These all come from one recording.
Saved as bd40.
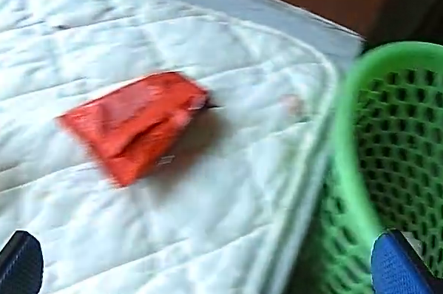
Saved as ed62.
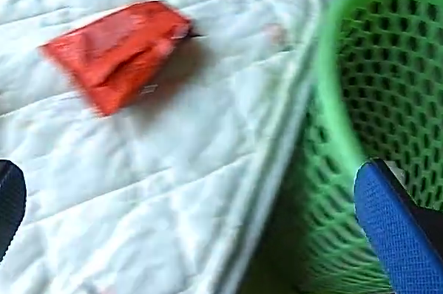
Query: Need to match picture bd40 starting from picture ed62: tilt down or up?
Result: up
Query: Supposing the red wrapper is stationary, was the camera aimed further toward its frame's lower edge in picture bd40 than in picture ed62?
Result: no
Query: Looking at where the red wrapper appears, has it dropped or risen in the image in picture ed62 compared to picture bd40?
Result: risen
